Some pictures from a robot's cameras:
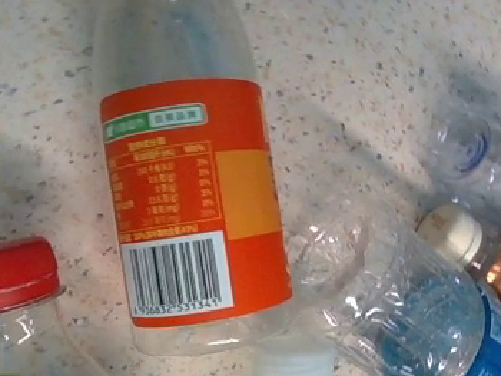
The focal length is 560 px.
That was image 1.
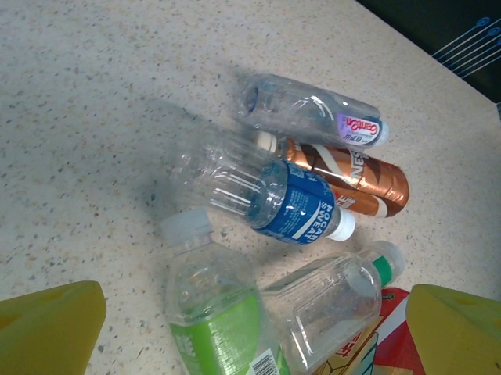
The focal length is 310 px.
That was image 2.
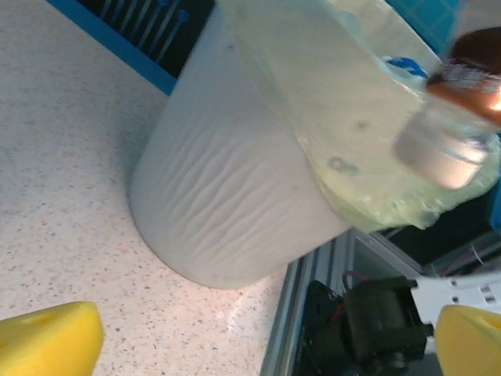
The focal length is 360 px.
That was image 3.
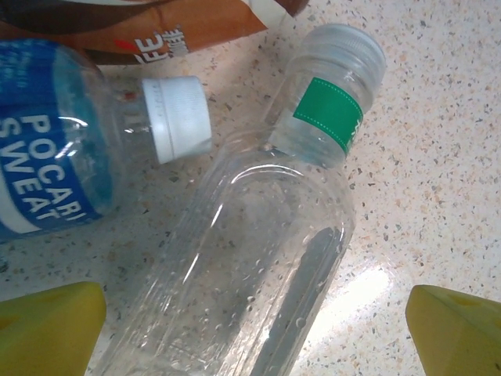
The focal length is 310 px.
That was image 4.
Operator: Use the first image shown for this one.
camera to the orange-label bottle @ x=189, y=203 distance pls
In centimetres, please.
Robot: 17.3 cm
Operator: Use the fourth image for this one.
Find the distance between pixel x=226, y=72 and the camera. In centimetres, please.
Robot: 15.4 cm
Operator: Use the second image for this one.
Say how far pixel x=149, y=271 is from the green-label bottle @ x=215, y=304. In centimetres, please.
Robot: 6.5 cm
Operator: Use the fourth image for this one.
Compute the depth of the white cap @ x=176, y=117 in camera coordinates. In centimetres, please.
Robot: 10.3 cm
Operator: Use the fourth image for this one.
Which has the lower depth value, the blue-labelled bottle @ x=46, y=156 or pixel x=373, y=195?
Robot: the blue-labelled bottle @ x=46, y=156
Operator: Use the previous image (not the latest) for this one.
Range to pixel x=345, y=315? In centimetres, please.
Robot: 39.3 cm
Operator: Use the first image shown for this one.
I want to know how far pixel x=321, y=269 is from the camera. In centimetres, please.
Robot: 21.5 cm
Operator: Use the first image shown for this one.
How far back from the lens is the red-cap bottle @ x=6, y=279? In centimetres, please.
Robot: 16.7 cm
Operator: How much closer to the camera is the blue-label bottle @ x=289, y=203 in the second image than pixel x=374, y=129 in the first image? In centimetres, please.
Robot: 5.1 cm
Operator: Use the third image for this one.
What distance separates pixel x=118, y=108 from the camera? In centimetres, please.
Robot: 49.3 cm
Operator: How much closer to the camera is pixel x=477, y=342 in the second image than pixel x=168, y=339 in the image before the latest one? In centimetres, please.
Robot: 28.4 cm
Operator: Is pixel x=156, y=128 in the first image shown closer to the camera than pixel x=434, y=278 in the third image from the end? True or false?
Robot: true
